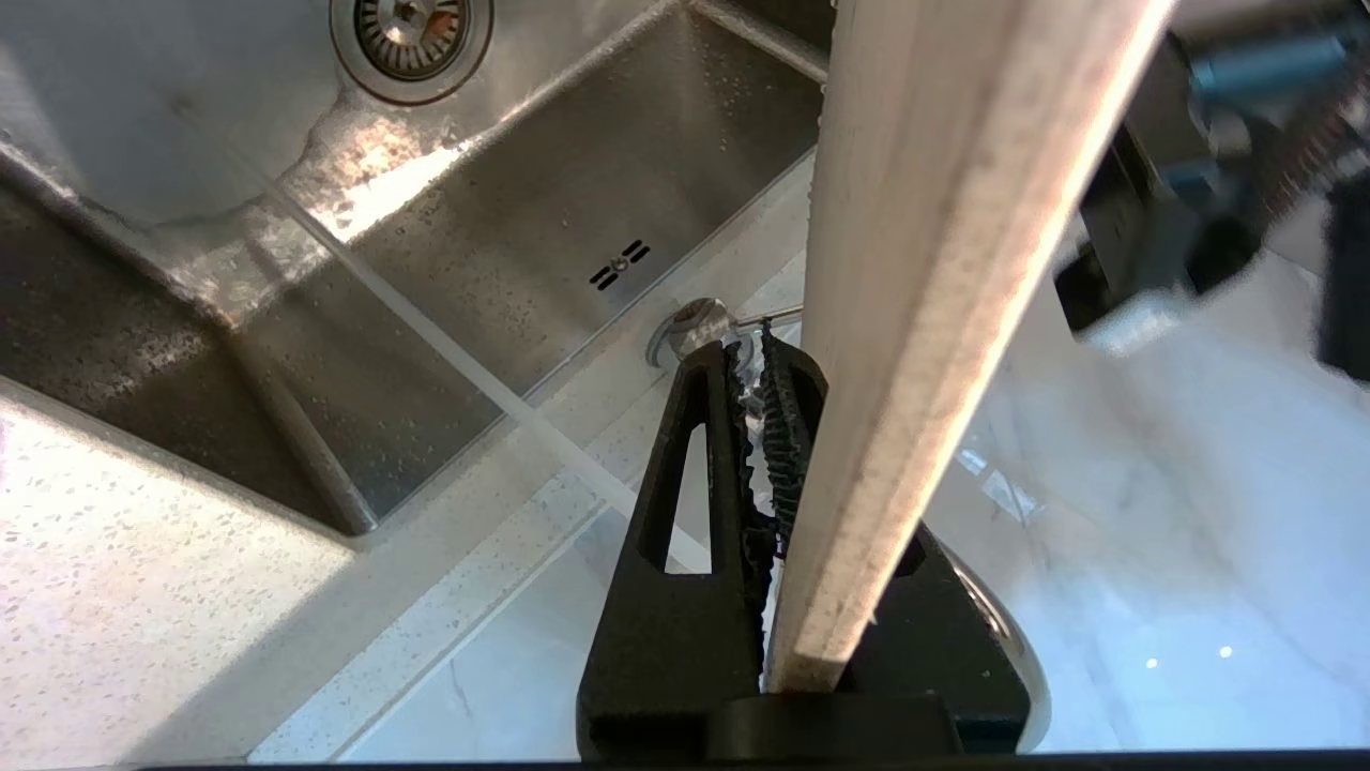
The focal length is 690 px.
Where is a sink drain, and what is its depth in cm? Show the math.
Position in the image: (407, 41)
Opposite edges: (337, 52), (484, 52)
Size in pixels = 484 - 337 = 147 px
Actual size ≈ 10.3 cm
Distance from the camera = focal length × actual size / size in pixels = 690 × 10.3 / 147 = 48.3 cm
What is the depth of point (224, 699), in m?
0.398
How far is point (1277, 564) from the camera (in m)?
0.471
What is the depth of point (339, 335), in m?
0.488
